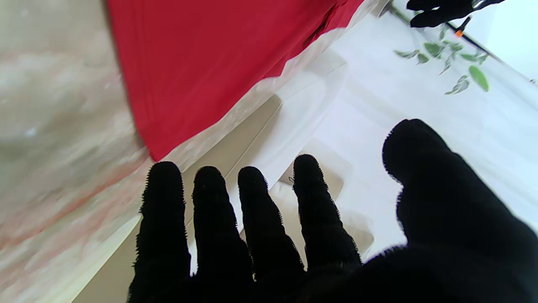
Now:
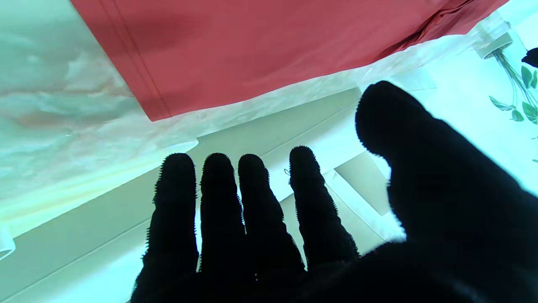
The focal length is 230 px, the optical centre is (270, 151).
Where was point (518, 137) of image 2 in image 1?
[429, 77]
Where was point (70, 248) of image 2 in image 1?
out of view
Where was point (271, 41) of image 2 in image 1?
[151, 125]
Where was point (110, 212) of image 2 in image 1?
out of view
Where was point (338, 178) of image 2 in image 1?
[285, 186]
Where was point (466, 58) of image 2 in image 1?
[363, 23]
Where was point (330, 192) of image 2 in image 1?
[282, 202]
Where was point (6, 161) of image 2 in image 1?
out of view
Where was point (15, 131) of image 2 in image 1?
out of view
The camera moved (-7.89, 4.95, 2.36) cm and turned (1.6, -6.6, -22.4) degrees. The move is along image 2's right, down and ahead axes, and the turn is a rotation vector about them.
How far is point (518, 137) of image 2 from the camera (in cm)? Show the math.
Match in image 1: (429, 77)
Lens distortion: too large to triangulate
Estimated depth ≈ 65.9 cm
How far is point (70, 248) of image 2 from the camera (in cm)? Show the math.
Match in image 1: out of view, so can't triangulate
Estimated depth ≈ 27.2 cm
